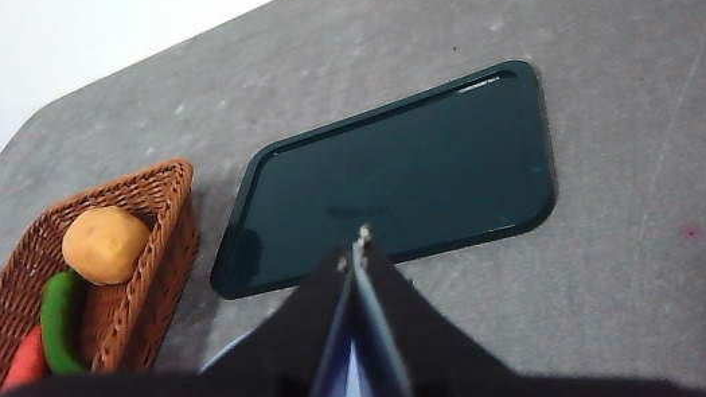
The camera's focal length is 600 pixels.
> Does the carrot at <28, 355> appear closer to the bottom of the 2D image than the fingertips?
Yes.
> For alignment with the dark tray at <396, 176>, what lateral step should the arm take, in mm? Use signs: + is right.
31
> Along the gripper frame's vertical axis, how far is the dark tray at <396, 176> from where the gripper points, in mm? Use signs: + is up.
-116
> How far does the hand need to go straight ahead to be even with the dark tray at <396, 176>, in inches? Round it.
12
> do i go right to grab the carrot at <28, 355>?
No.
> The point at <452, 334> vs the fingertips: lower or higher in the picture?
Lower.
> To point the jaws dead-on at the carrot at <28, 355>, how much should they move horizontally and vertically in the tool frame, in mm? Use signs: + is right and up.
-250, -252
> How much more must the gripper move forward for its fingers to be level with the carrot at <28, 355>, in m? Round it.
0.27
